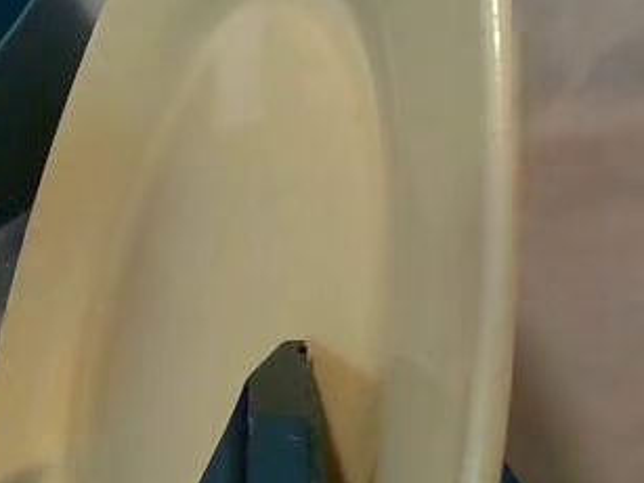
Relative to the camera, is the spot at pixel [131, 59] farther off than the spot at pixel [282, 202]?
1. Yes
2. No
1. Yes
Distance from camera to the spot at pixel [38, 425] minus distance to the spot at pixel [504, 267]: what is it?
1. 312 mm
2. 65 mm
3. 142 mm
3. 142 mm
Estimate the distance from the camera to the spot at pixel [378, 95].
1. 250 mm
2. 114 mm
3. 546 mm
2. 114 mm
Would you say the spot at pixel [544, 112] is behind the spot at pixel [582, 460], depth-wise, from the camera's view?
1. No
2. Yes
2. Yes
